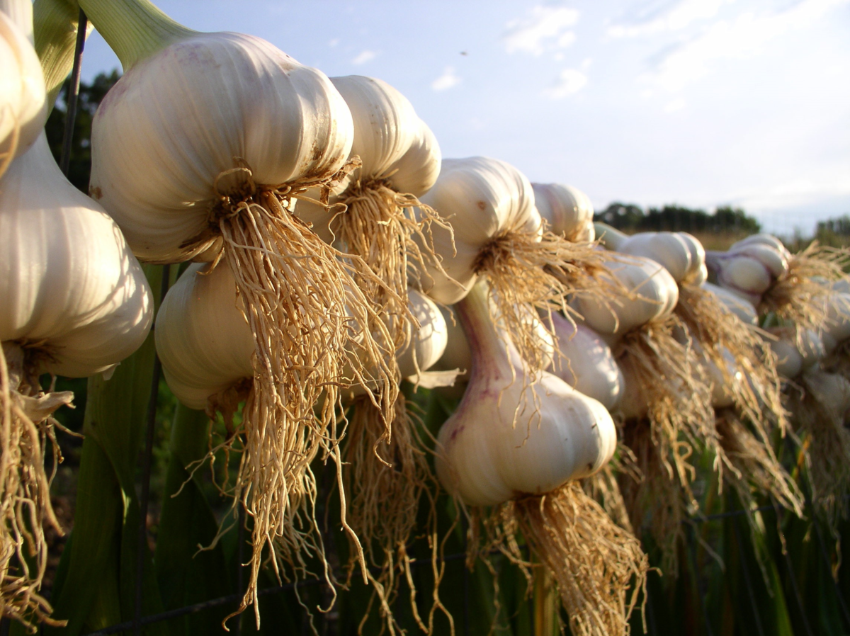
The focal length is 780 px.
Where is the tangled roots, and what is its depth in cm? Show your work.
Location: (294, 351)
Opposite edges: (256, 610), (290, 185)
Size in the image = sqrt((290 - 256)**2 + (610 - 185)**2) = 426 px
Actual size ~ 10.5 cm
Distance = focal length * actual size / size in the image = 780 * 10.5 / 426 = 19.2 cm
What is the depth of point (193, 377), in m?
0.22
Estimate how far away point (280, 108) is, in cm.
17.9
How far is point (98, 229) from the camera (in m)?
0.17
